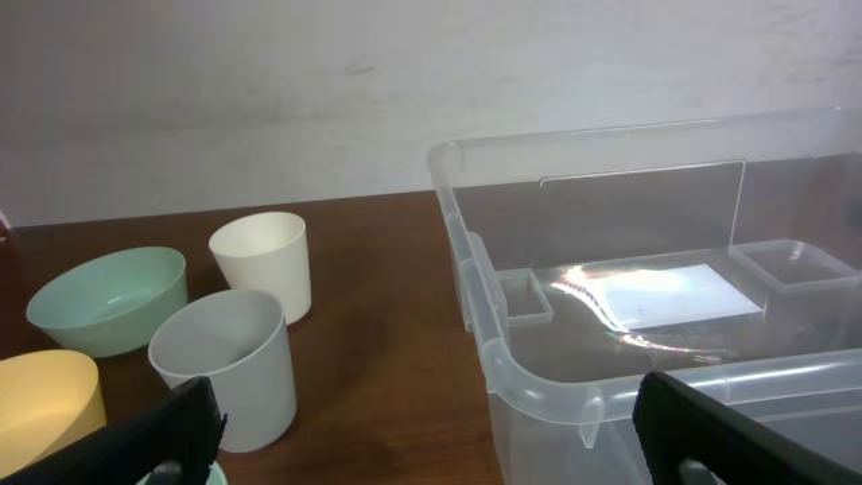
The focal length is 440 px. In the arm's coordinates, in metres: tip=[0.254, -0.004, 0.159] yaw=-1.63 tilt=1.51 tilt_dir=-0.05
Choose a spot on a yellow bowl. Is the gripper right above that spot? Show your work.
Yellow bowl: pixel (51, 408)
Where the gripper would land: below the image
Gap right in the image ~ -0.280 m
Gap up in the image ~ 0.140 m
Image right, in the arm's axes = (cos(yaw), sin(yaw)) = (cos(-1.63), sin(-1.63)) = (-0.059, -0.998)
Image up, in the arm's axes = (-sin(yaw), cos(yaw)) = (0.998, -0.059)
Move = gap right * image right + gap up * image up = -0.280 * (-0.059, -0.998) + 0.140 * (0.998, -0.059) = (0.156, 0.271) m
Goal = tip + move = (0.254, -0.004) + (0.156, 0.271) = (0.410, 0.267) m
Distance to move = sqrt(0.156**2 + 0.271**2) = 0.313 m
Lined up (within 0.02 m)? 0.313 >= 0.02, so no
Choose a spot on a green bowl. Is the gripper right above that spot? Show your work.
Green bowl: pixel (90, 325)
Where the gripper would land: below the image
Gap right in the image ~ -0.267 m
Gap up in the image ~ 0.186 m
Image right, in the arm's axes = (cos(yaw), sin(yaw)) = (cos(-1.63), sin(-1.63)) = (-0.059, -0.998)
Image up, in the arm's axes = (-sin(yaw), cos(yaw)) = (0.998, -0.059)
Move = gap right * image right + gap up * image up = -0.267 * (-0.059, -0.998) + 0.186 * (0.998, -0.059) = (0.201, 0.255) m
Goal = tip + move = (0.254, -0.004) + (0.201, 0.255) = (0.455, 0.251) m
Distance to move = sqrt(0.201**2 + 0.255**2) = 0.325 m
Lined up (within 0.02 m)? 0.325 >= 0.02, so no
